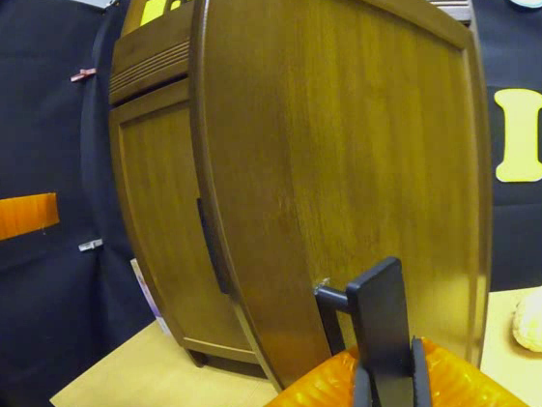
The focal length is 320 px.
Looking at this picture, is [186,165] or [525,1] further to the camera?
[525,1]

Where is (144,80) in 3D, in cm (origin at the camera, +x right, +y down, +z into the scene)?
(-20.7, -19.6, 40.7)

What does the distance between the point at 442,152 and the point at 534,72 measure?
772 millimetres

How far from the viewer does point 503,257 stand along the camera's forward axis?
71.6cm

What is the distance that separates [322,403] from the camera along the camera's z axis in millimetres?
84

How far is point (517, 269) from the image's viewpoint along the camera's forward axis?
709 mm

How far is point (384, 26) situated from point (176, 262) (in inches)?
17.72

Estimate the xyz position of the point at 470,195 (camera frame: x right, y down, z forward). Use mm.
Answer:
(190, -9, 252)

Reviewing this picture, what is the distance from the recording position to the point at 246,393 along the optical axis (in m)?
0.511

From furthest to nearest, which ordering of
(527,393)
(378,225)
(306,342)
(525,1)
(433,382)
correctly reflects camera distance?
1. (525,1)
2. (527,393)
3. (378,225)
4. (306,342)
5. (433,382)

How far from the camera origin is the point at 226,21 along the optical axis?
94 millimetres

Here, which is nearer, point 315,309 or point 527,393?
point 315,309

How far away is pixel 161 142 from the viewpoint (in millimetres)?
415

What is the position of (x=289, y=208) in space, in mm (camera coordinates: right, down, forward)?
(7, 2, 127)

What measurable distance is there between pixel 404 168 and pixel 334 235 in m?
0.077

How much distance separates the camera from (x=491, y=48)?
59.5cm

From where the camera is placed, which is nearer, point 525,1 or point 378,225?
point 378,225

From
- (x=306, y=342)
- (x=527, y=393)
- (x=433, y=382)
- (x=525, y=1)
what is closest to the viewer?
(x=433, y=382)

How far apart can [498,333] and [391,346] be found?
0.574 m

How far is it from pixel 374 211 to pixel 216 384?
605mm

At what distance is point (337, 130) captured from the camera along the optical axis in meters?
0.147

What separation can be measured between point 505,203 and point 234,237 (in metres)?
0.867

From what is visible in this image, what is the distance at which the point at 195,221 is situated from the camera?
427 millimetres
